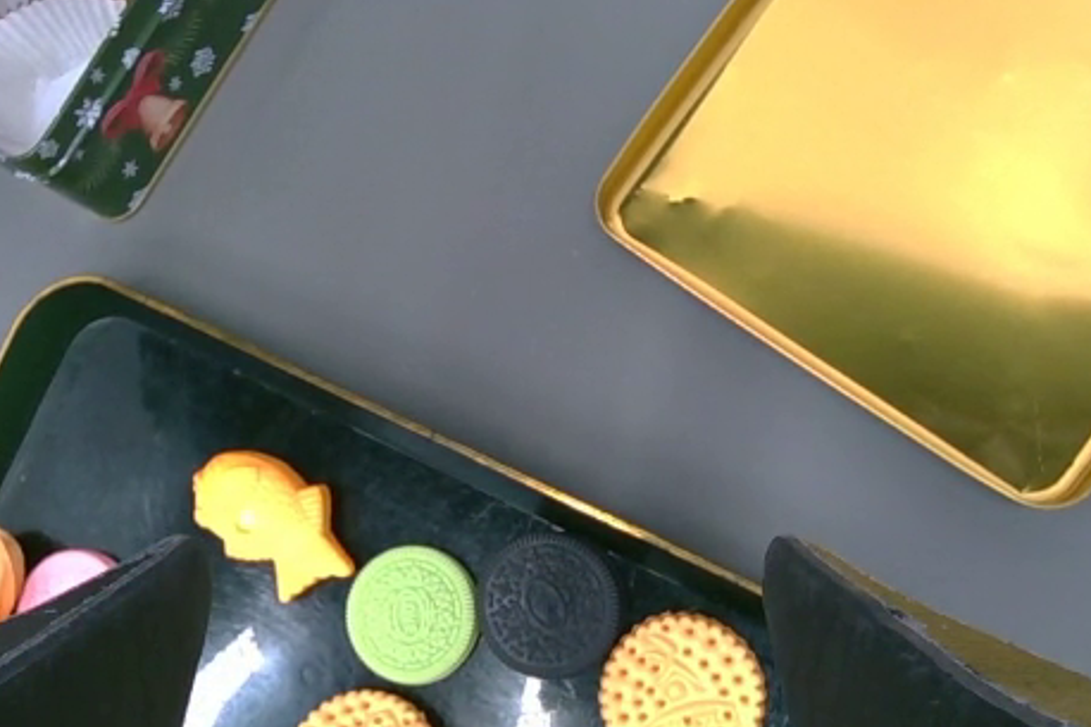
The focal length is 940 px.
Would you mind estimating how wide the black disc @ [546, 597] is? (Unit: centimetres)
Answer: 4 centimetres.
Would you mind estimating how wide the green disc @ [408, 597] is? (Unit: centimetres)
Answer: 4 centimetres.
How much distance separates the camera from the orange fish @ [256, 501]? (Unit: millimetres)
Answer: 310 millimetres.
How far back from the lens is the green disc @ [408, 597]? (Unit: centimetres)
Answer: 30 centimetres.
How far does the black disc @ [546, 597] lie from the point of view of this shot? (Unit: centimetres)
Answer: 29 centimetres.
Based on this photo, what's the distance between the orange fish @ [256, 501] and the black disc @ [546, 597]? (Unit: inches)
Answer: 4 inches.
